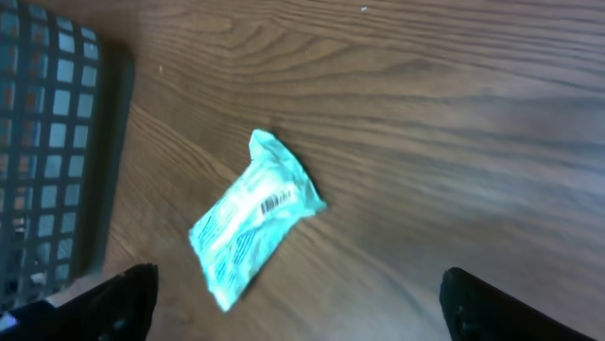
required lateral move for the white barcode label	Left
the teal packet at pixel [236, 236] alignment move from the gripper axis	Left by 47 millimetres / down by 66 millimetres
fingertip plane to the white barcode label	104 millimetres
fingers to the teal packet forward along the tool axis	111 millimetres
